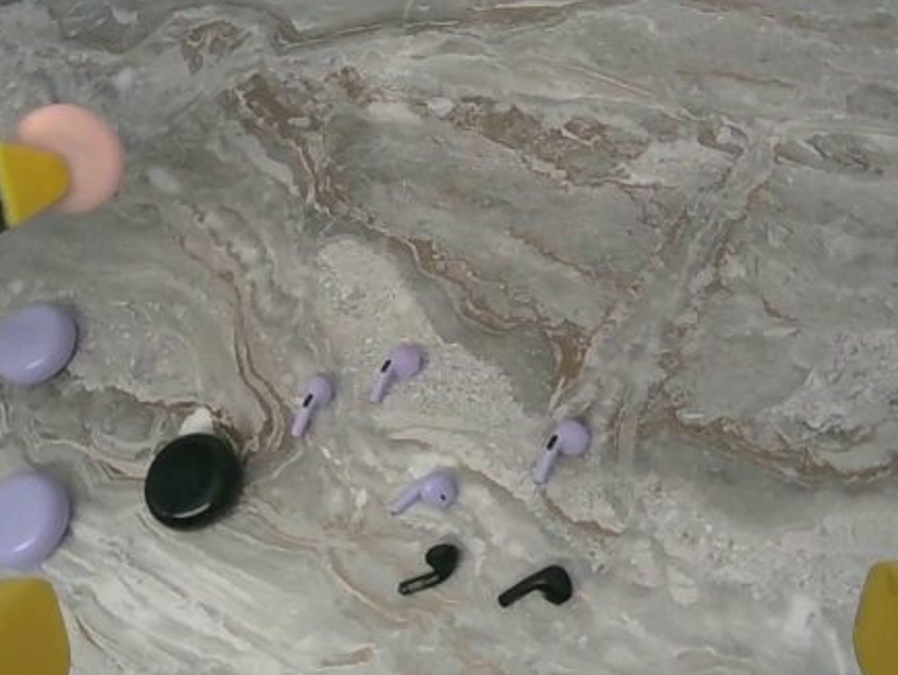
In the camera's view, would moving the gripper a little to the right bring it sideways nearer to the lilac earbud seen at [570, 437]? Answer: Yes
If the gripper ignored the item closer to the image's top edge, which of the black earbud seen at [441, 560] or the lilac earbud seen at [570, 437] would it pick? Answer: The black earbud
